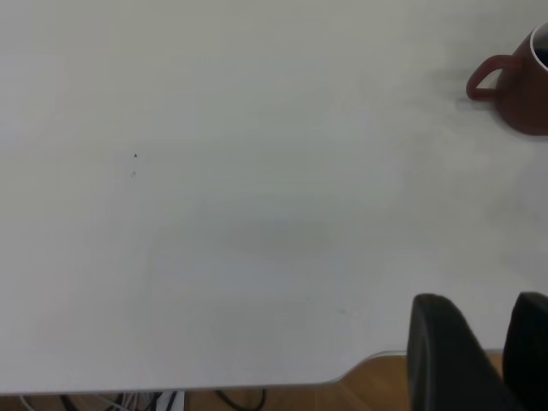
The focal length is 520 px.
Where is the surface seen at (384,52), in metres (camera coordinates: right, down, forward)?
(0.117, -0.179, 0.593)

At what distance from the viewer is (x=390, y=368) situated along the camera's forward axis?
1.758 ft

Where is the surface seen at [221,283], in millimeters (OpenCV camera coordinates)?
(-53, 66, 478)

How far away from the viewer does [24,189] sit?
519 mm

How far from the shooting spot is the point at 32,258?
48.8 centimetres

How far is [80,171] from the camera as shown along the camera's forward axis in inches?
20.75

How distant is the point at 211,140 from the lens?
1.782 feet

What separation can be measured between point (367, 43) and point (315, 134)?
0.137m

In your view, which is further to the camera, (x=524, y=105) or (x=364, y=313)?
(x=524, y=105)

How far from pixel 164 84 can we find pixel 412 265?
1.060ft

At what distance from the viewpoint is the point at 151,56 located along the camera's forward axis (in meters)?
0.590

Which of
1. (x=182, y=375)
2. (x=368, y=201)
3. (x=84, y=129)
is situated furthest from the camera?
(x=84, y=129)

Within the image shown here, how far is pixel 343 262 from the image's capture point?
487 millimetres

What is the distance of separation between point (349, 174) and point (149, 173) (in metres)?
0.201

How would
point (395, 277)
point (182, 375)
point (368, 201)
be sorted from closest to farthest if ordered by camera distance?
1. point (182, 375)
2. point (395, 277)
3. point (368, 201)

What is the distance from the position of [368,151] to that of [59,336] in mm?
339

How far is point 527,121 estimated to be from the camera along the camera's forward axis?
0.530 meters

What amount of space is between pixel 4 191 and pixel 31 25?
0.710 feet

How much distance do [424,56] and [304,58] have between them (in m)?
0.134

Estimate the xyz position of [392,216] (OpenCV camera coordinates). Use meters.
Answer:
(0.109, 0.004, 0.507)

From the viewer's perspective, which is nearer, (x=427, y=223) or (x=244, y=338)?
(x=244, y=338)

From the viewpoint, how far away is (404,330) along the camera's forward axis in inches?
18.08

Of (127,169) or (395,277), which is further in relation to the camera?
(127,169)
